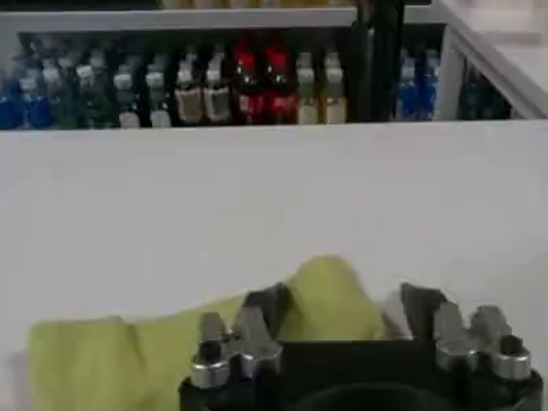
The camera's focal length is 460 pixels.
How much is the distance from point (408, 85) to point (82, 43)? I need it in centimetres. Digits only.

76.0

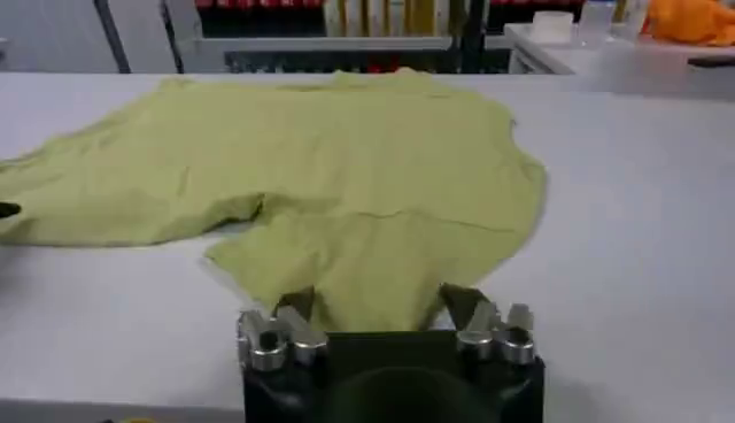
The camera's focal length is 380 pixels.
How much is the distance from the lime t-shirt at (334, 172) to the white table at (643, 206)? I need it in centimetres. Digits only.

26.5

